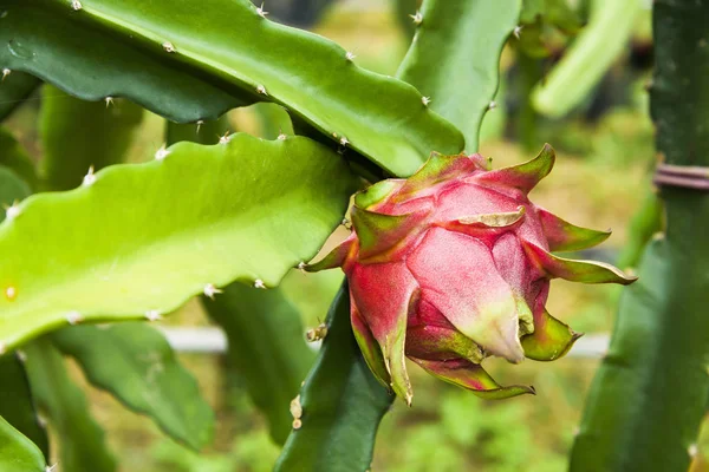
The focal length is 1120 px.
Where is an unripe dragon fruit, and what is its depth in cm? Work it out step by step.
Position in the image: (460, 273)
Edges: (351, 303), (609, 233)
Size in the image = sqrt((609 - 351)^2 + (303 - 233)^2) = 267 px
Real size ≈ 12.0 cm
Depth = focal length * real size / size in the image = 1120 * 12.0 / 267 = 50.3 cm
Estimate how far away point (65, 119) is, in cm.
70.3
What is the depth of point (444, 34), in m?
0.593
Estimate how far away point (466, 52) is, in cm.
59.3
